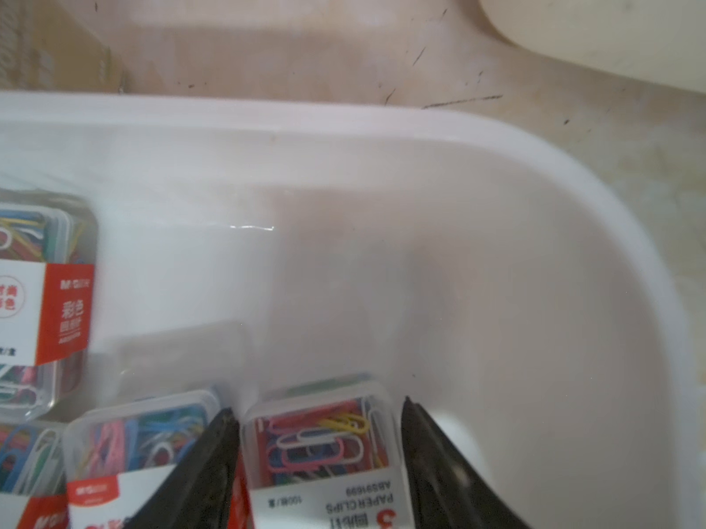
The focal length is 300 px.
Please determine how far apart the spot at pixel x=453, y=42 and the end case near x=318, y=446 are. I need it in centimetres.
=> 16 cm.
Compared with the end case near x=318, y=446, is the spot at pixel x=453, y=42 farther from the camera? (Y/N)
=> Y.
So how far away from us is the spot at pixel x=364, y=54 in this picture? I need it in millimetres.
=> 126 mm.
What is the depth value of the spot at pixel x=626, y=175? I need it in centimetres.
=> 13 cm.
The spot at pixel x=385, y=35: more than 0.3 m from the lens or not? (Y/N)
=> N.
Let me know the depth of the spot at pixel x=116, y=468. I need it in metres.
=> 0.09 m.
